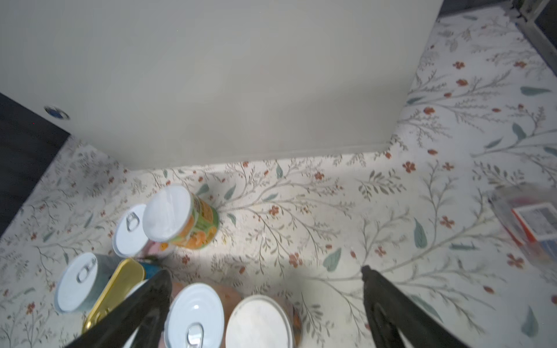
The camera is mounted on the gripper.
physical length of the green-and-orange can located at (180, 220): 107 mm.
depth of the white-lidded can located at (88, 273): 292 mm.
